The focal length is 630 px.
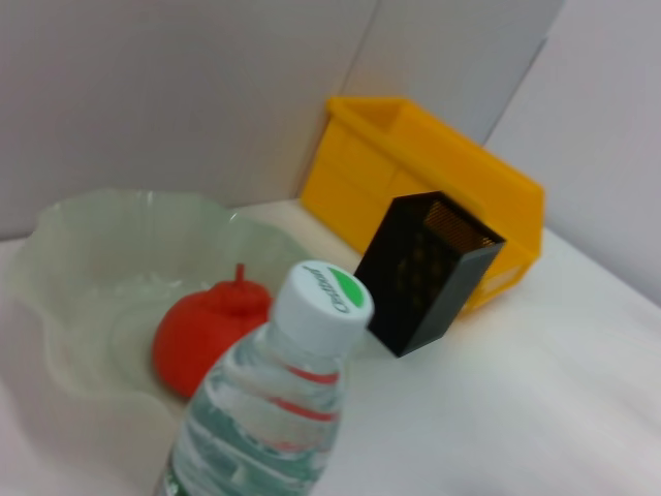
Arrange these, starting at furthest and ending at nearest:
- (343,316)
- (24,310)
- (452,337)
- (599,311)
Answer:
(599,311) > (452,337) > (24,310) > (343,316)

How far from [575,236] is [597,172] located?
0.095m

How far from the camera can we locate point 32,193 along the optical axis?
429 mm

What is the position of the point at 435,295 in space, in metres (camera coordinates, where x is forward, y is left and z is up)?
(0.470, -0.084, -0.033)

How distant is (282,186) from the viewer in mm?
634

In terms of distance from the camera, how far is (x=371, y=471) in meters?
0.397

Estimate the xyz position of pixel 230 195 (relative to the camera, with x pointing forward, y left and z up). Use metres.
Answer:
(0.584, 0.086, 0.051)

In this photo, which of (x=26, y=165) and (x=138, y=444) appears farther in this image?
(x=26, y=165)

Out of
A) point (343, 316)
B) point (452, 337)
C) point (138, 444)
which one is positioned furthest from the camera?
point (452, 337)

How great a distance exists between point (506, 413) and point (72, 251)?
0.345 m

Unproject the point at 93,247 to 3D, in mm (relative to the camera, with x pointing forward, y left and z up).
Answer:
(423, 154, 2)

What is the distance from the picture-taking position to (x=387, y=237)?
487mm

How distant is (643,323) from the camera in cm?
75.5

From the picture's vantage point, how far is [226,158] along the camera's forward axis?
1.793 feet

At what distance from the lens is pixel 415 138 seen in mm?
685

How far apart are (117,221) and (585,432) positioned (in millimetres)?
406

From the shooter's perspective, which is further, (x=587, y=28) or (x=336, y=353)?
(x=587, y=28)

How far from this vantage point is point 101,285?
17.00 inches

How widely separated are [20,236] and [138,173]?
0.095 m

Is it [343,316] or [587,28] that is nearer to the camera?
[343,316]

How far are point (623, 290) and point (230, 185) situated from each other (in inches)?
21.21

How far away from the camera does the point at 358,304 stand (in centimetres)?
21.3

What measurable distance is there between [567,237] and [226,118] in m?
0.592
